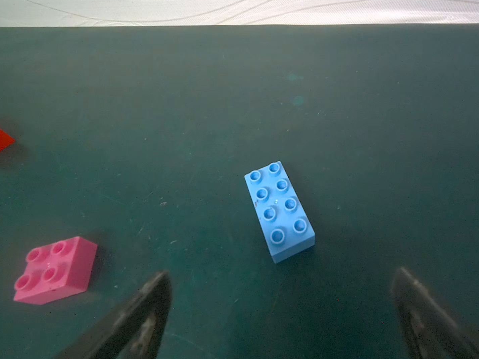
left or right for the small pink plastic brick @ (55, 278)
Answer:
From what I can see, left.
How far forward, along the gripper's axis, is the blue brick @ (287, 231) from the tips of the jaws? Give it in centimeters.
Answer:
The blue brick @ (287, 231): 5.5cm.
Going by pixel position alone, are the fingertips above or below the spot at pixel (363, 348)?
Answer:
The fingertips appear above the spot at pixel (363, 348) in the photo.
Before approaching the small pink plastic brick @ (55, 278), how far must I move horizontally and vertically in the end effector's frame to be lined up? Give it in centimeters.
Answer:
The gripper should go 14.9cm to the left and 4.9cm down.
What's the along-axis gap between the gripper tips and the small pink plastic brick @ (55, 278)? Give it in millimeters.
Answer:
38mm in the pointing direction.
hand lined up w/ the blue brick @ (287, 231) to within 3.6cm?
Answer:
yes
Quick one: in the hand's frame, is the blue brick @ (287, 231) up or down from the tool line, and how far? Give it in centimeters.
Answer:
In the tool frame, the vertical correction needed to align with the blue brick @ (287, 231) is 2.4cm down.
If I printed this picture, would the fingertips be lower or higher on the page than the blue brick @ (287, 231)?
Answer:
In the picture, the fingertips appear lower than the blue brick @ (287, 231).
